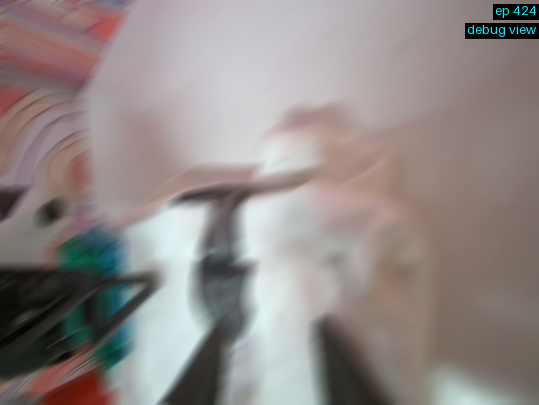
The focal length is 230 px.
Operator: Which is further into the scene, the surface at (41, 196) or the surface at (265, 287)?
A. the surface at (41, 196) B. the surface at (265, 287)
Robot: A. the surface at (41, 196)
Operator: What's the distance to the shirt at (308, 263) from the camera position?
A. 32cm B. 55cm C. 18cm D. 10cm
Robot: D. 10cm
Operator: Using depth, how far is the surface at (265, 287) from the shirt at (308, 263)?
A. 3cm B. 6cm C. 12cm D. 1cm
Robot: A. 3cm
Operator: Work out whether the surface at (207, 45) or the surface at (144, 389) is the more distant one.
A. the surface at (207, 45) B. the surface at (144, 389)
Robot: B. the surface at (144, 389)
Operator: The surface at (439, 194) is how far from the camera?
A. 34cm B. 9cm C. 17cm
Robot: B. 9cm
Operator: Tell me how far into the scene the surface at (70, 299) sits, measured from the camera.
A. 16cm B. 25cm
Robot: A. 16cm
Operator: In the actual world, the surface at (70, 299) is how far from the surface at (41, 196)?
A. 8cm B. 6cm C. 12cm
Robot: C. 12cm
